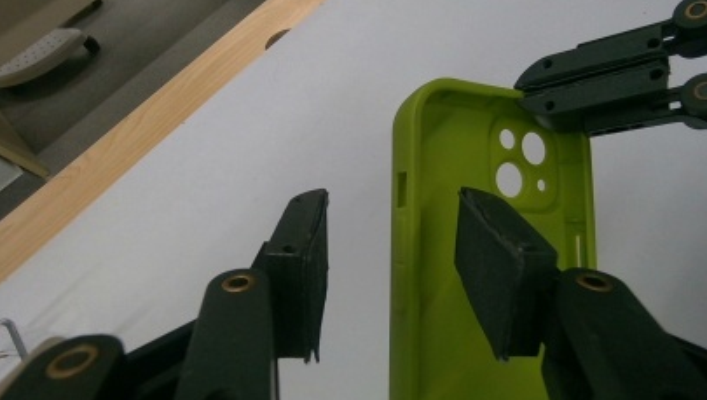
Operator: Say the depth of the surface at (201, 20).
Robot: Roughly 1531 mm
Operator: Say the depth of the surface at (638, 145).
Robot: Roughly 266 mm
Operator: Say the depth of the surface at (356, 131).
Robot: Roughly 326 mm
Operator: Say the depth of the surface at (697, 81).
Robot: Roughly 102 mm
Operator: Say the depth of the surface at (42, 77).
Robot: Roughly 1559 mm
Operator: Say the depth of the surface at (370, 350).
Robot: Roughly 241 mm
